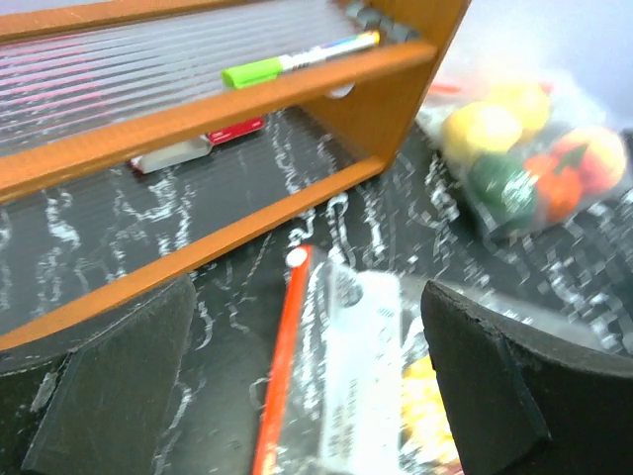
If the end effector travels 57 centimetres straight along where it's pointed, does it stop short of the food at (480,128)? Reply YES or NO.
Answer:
NO
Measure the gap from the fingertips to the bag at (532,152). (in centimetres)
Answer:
roughly 42.3 centimetres
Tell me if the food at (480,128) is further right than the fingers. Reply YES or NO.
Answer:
YES
